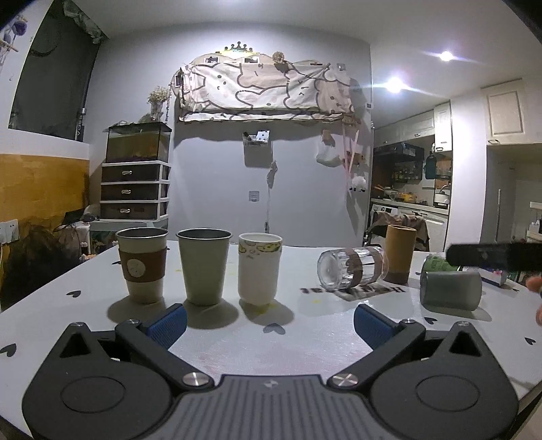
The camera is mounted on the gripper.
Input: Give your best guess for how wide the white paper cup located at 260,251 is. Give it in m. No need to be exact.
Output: Best guess: 0.06 metres.
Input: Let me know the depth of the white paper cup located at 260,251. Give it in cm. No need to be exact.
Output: Estimated at 36 centimetres.
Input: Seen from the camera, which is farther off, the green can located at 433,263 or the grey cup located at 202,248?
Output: The green can lies farther out.
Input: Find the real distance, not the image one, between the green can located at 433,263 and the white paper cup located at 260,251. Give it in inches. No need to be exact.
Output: Roughly 15 inches in a straight line.
